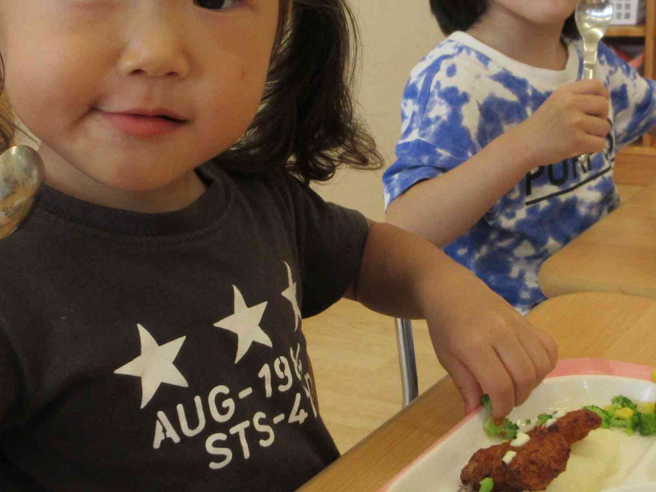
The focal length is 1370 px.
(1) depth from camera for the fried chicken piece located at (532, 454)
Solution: 577 millimeters.
